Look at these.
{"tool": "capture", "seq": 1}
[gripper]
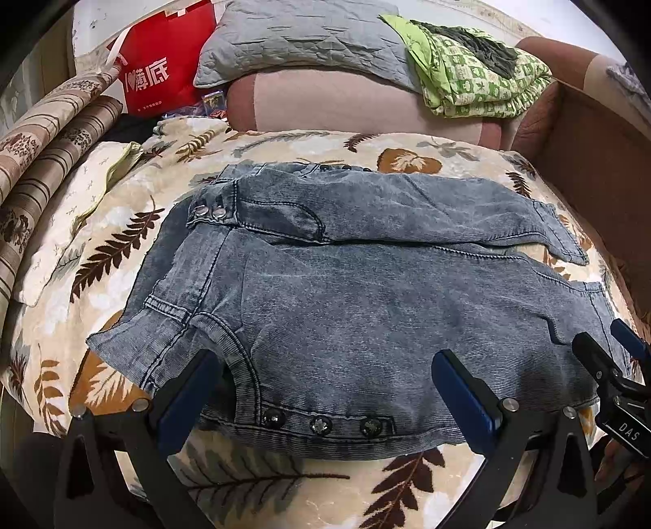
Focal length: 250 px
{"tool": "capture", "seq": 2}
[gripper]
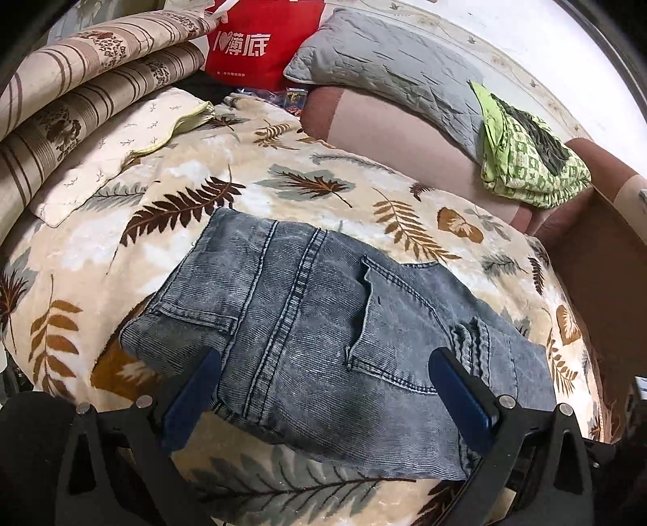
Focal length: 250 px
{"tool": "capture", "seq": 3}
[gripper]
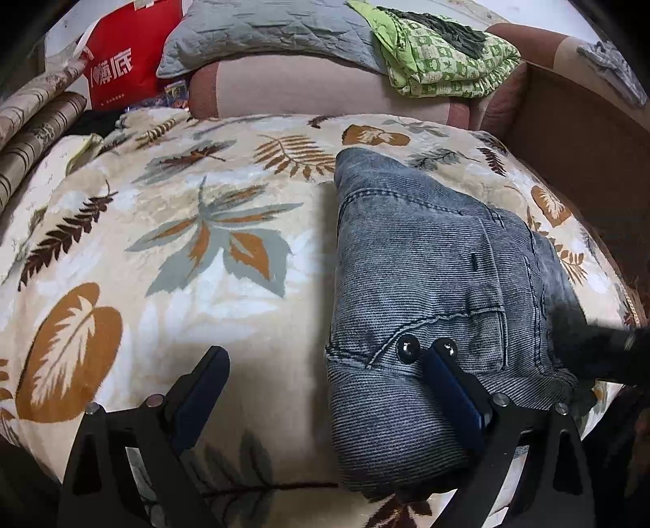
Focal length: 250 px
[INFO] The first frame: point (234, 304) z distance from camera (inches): 6.7
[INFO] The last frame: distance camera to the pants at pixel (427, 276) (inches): 4.6
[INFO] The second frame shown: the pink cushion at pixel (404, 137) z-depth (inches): 21.4
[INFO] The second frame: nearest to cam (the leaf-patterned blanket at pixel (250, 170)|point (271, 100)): leaf-patterned blanket at pixel (250, 170)
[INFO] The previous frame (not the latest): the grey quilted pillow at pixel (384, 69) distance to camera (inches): 17.1
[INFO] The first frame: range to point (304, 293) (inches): 7.4
